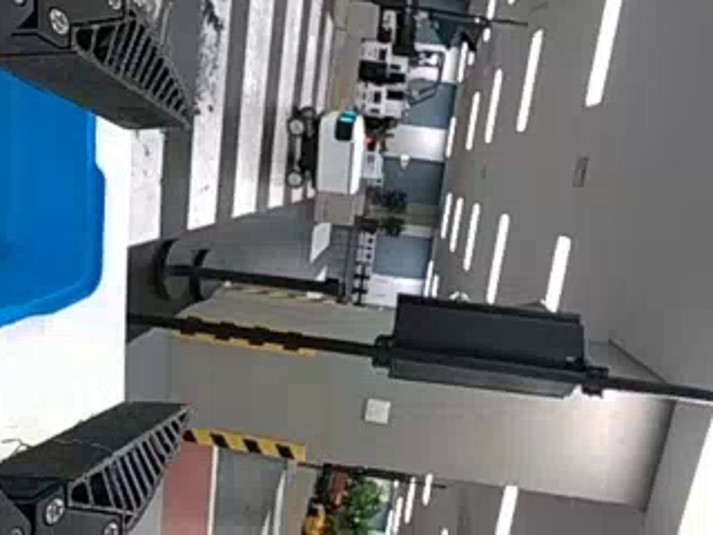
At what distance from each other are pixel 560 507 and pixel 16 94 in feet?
13.687

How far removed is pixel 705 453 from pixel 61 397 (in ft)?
8.623

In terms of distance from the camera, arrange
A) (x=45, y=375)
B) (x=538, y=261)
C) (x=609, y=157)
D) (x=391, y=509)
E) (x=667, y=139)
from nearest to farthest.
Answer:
(x=45, y=375) → (x=667, y=139) → (x=609, y=157) → (x=538, y=261) → (x=391, y=509)

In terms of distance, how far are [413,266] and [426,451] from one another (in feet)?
32.843

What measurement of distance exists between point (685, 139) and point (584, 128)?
1.629 metres

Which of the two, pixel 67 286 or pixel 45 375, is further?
pixel 45 375

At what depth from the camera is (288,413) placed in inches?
103.96

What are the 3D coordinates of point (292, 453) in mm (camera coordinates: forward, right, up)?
(2688, -351, -1036)

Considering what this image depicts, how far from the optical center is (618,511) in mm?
2854

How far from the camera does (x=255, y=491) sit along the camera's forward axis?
527.7cm

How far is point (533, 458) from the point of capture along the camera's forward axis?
257.4 centimetres

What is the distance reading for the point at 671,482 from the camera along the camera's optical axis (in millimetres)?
2394

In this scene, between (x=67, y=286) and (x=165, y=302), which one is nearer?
(x=67, y=286)

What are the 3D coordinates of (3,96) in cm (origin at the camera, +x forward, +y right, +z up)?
(42.7, -31.0, 15.0)

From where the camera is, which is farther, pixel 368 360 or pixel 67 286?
pixel 368 360

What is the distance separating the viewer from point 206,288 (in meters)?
3.025

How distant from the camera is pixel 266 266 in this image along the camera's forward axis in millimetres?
4514

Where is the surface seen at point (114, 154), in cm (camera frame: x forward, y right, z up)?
(61.4, -30.5, 14.3)

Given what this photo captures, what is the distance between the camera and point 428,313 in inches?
71.44

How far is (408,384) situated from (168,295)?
4.396ft

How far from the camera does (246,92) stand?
3.262m

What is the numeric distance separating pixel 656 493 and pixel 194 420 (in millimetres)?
2522

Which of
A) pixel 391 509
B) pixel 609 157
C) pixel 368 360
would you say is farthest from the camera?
pixel 391 509
